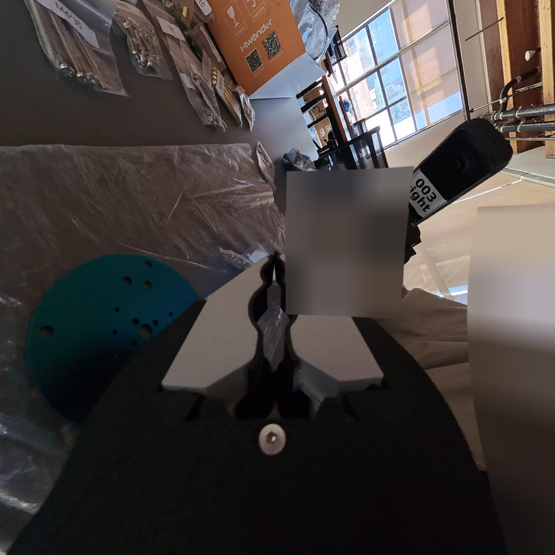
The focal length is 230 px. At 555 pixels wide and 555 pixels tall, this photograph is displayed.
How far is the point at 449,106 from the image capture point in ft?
15.602

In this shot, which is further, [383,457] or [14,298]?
[14,298]

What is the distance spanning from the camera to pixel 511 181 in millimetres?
3568

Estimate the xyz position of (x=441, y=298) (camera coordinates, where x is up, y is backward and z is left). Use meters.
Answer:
(-0.035, -0.388, -0.273)

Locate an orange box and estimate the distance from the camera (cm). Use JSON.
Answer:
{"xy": [258, 39], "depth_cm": 25.6}

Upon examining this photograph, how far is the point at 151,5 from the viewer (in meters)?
0.184

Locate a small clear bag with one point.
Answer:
[236, 260]

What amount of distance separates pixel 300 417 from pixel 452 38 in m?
6.800

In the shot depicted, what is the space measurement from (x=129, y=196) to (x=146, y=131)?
5.4cm

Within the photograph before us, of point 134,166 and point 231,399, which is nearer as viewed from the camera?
point 231,399

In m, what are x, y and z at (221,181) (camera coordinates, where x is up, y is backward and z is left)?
(0.085, -0.205, 0.049)

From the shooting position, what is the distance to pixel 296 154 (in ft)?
1.163

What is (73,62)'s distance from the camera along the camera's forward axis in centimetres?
11.6

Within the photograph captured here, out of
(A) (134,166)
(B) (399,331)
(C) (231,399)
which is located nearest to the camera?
(C) (231,399)

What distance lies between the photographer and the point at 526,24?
11.301 ft

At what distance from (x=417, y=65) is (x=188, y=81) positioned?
6580 millimetres

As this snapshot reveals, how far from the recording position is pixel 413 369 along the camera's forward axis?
0.069m

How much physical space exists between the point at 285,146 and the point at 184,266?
1.114ft

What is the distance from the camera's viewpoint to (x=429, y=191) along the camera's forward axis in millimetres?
211
